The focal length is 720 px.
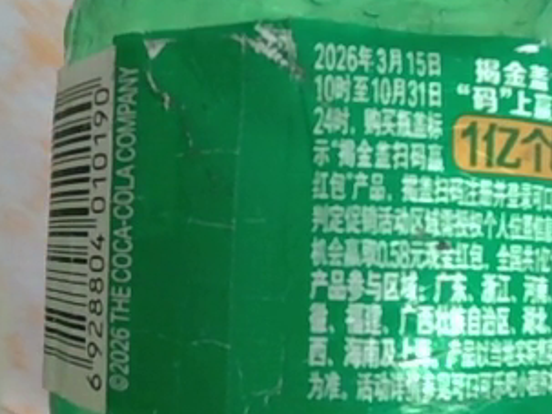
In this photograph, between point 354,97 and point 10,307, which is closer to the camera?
point 354,97

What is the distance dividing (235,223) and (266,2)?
0.071ft

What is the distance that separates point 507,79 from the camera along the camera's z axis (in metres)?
0.070

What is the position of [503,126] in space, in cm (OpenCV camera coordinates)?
(2.2, -0.8, 7.0)

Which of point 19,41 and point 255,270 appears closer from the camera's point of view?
point 255,270

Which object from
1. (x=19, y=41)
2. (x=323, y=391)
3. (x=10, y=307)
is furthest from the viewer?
(x=10, y=307)

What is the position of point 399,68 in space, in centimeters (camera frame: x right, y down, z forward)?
(1.2, -1.3, 6.8)

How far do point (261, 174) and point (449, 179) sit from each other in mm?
18

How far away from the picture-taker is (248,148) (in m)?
0.067

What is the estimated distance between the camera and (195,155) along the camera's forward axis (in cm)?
6.8

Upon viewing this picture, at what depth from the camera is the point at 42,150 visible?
48.0 cm

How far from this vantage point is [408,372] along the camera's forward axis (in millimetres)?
65

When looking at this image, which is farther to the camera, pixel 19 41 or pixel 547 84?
pixel 19 41

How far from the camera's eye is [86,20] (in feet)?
0.256

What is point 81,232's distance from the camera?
7.5 centimetres

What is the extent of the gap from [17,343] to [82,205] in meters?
0.558

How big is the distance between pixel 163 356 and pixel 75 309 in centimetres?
1.2

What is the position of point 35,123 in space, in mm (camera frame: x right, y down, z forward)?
(-154, -53, 467)

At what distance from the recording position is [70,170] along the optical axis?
0.253 feet

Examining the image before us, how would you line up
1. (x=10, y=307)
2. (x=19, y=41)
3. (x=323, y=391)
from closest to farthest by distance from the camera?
(x=323, y=391)
(x=19, y=41)
(x=10, y=307)

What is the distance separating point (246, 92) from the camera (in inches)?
2.66
